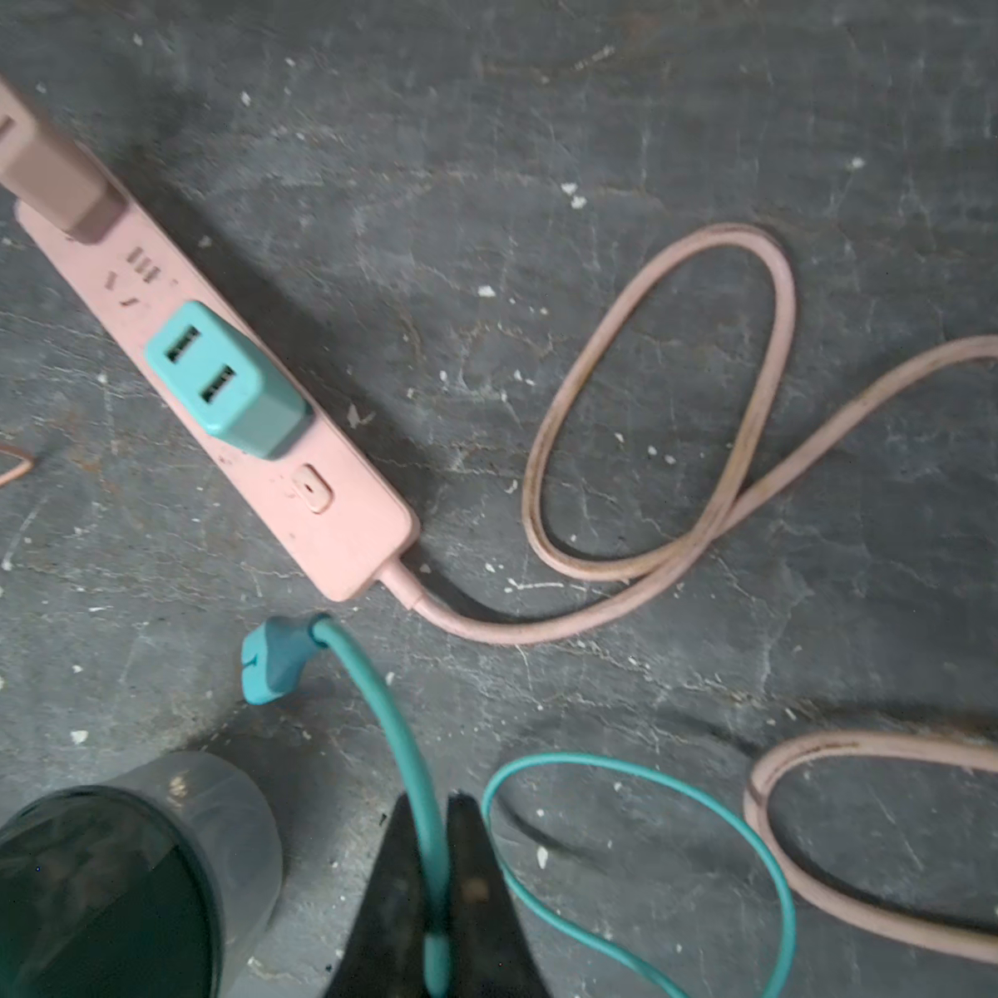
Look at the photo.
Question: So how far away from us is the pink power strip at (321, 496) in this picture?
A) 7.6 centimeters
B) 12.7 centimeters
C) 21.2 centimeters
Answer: C)

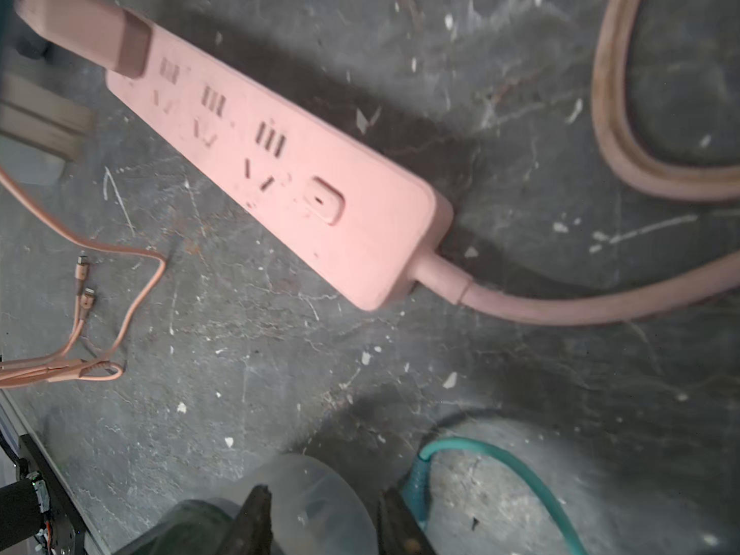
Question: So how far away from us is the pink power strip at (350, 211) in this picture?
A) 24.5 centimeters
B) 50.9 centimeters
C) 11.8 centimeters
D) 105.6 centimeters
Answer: C)

